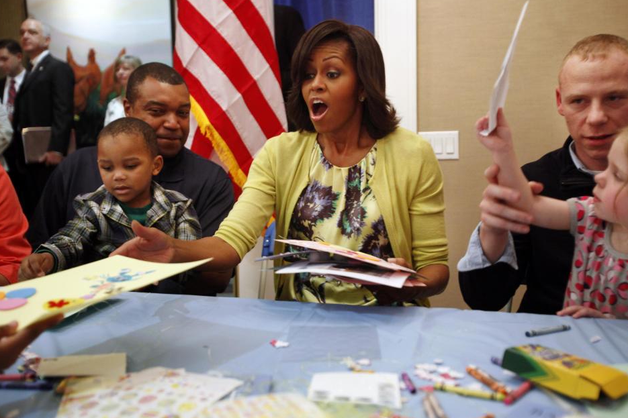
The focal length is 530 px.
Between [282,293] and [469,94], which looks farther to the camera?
[469,94]

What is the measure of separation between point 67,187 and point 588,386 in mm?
1980

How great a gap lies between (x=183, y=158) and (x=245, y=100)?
0.64 metres

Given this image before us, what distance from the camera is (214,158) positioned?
9.21 ft

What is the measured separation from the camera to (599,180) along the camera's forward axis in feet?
4.33

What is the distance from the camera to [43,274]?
1.61 metres

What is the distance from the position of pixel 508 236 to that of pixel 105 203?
1.38 meters

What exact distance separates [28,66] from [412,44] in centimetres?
379

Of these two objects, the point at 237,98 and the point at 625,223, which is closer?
the point at 625,223

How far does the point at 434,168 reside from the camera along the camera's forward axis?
1.85m

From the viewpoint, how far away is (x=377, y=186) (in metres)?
1.80

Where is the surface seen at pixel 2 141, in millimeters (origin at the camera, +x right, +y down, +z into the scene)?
(-2718, -592, 4605)

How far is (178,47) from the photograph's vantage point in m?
2.82

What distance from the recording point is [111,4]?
4.61m

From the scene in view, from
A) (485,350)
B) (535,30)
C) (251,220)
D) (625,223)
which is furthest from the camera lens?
(535,30)

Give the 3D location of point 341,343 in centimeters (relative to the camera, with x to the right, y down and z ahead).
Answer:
(6, 28, 111)

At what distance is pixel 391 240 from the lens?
5.83 feet

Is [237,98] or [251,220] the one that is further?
[237,98]

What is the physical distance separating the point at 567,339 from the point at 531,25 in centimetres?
214

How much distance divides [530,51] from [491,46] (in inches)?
7.9

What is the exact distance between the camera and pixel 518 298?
289 centimetres

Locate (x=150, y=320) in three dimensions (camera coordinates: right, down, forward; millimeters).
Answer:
(-399, 271, 1286)

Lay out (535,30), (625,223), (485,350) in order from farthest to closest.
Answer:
1. (535,30)
2. (625,223)
3. (485,350)
